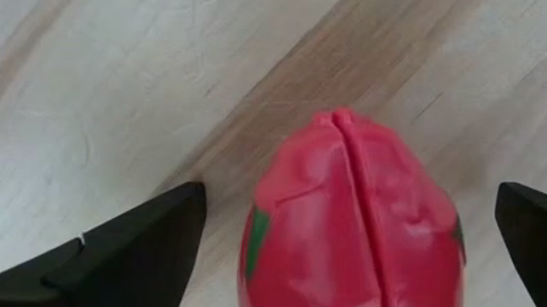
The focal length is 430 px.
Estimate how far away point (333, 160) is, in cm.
7.7
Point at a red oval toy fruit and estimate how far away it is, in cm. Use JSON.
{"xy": [350, 273], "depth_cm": 7.1}
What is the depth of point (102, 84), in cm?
9.8
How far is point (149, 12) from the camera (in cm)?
9.4
